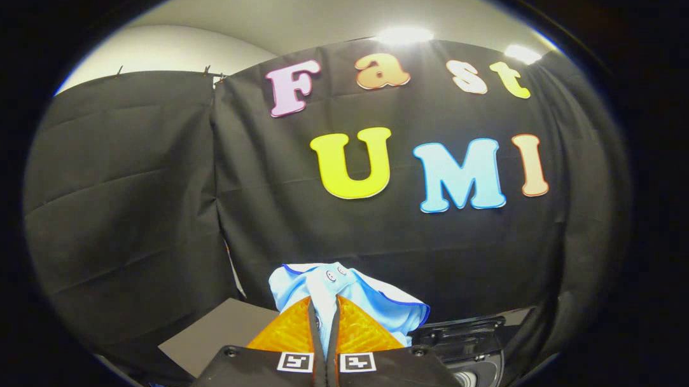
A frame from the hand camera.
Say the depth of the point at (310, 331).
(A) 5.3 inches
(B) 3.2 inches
(B) 3.2 inches
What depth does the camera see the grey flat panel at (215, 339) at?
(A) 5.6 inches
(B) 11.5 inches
(B) 11.5 inches
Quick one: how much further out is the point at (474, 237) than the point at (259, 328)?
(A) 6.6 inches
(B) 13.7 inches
(B) 13.7 inches
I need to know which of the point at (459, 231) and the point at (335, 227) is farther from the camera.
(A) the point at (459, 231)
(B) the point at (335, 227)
(B) the point at (335, 227)
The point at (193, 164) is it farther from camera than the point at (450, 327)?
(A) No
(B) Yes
(B) Yes
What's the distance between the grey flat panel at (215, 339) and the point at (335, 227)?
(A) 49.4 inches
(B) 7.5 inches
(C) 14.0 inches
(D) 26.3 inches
(D) 26.3 inches
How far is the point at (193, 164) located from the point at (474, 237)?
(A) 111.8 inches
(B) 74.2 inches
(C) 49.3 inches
(C) 49.3 inches
